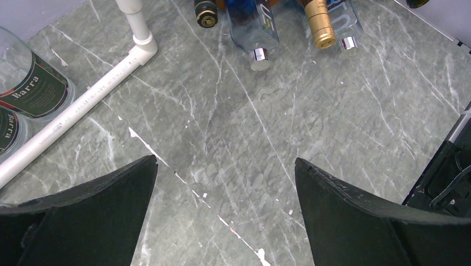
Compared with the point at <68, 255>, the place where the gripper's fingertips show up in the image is higher.
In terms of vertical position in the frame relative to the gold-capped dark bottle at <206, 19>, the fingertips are further down.
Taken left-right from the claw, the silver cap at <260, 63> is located 45 millimetres right.
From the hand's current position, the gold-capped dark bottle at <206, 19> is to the left.
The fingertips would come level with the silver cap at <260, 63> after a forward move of 250 millimetres.
